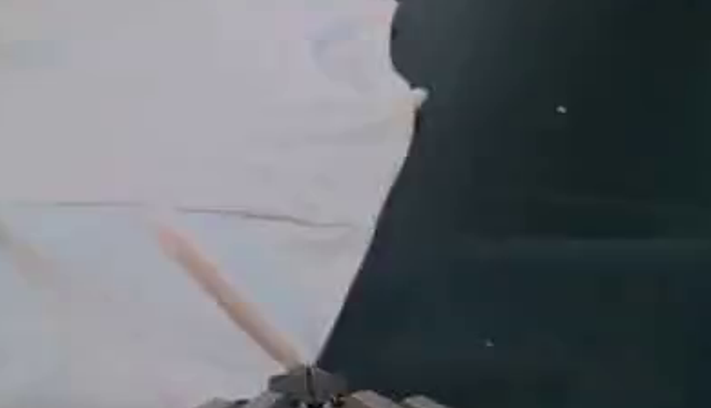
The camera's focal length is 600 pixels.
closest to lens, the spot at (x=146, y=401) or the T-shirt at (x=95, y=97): the spot at (x=146, y=401)
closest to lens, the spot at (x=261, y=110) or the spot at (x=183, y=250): the spot at (x=183, y=250)
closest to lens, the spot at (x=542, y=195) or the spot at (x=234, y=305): the spot at (x=234, y=305)
